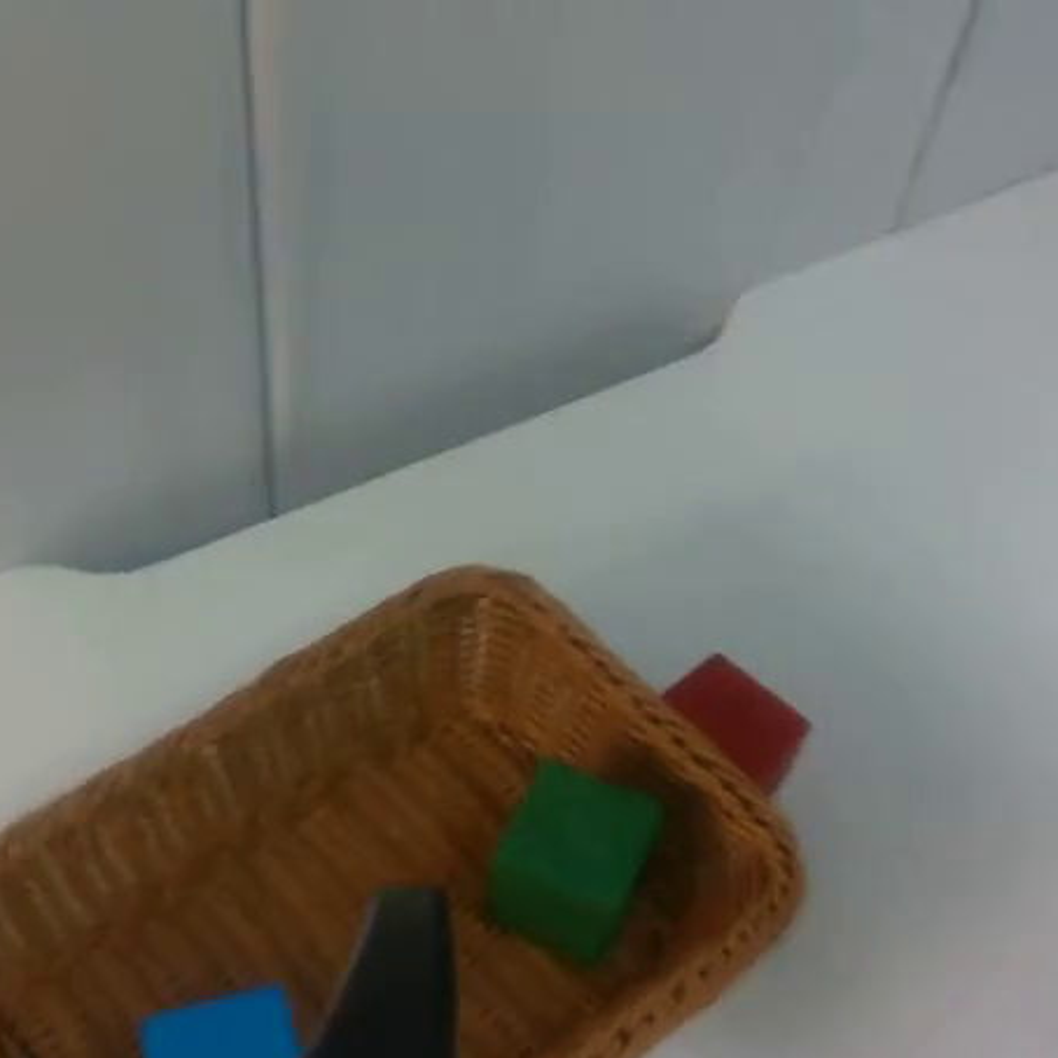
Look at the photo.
Query: How wide do my fingers need to spread to hold the green cube at 578,839? No need to be exact. Reply in plain English.
Result: To fit around the green cube at 578,839, the fingers should spread 0.05 m.
Query: Work out whether the red cube at 755,725 or the blue cube at 220,1056 is the more distant one. Reply in plain English.
Result: Seen from the camera, of the red cube at 755,725 and the blue cube at 220,1056 the further one is the red cube.
Query: Give me the direct distance from the red cube at 755,725 to the blue cube at 220,1056. No need to be exact. Reply in plain English.
Result: Taking depth into account, the red cube at 755,725 and the blue cube at 220,1056 are 0.24 m apart.
Query: Please tell me the depth of the green cube at 578,839 as seen from the camera. No need to be exact. Reply in plain English.
Result: Looking through the camera, the green cube at 578,839 is about 0.51 m away.
Query: Need to know how long the red cube at 755,725 is before moving on. No need to be exact. Reply in plain English.
Result: Physically, the red cube at 755,725 is about 0.05 m in length.
